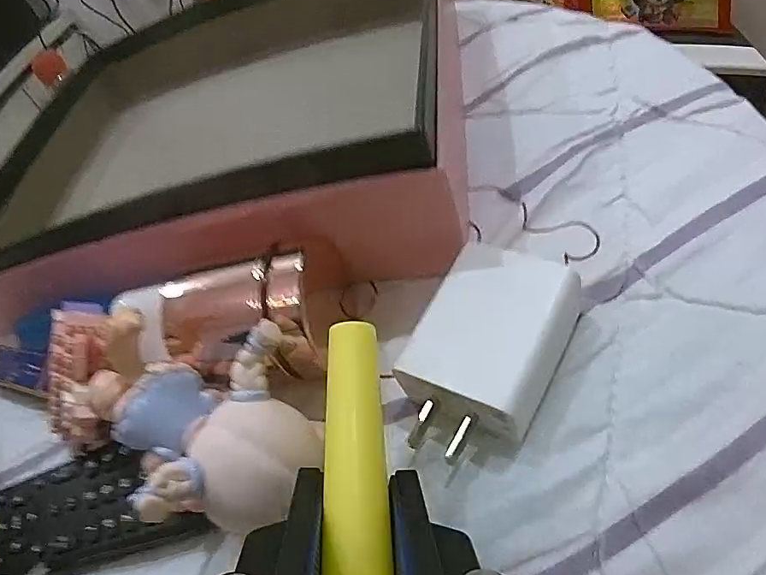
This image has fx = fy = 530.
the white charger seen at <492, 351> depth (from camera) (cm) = 14
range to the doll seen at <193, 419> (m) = 0.15
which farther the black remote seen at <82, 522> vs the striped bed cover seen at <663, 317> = black remote
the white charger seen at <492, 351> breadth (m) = 0.04
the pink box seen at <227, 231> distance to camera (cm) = 18
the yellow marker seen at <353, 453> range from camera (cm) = 11
